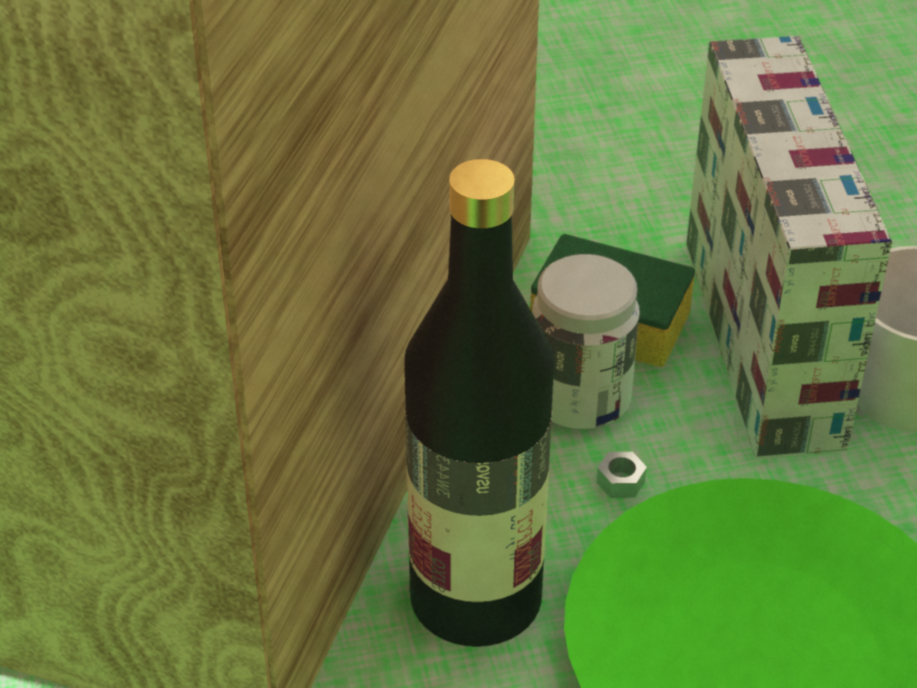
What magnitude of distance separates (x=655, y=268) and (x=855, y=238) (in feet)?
0.667

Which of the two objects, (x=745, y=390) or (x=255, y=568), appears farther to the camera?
(x=745, y=390)

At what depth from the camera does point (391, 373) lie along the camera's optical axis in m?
1.014

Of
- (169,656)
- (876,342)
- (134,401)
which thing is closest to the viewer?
(134,401)

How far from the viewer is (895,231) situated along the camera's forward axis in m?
1.287

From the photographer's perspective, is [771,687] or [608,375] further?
[608,375]

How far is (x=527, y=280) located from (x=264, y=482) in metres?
0.438

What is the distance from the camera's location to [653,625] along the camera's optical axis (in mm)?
1027

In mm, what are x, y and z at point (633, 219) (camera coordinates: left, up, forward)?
(-124, 88, 1296)

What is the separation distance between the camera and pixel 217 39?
0.678 metres

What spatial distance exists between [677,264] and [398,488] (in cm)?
25.4

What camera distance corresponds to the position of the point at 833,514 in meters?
1.067

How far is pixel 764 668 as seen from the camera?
39.59 inches

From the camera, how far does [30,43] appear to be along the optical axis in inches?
27.33

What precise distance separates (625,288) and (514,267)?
0.561 ft

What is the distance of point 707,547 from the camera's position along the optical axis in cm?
106.4

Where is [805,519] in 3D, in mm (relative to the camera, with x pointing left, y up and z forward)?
(-203, -103, 1069)
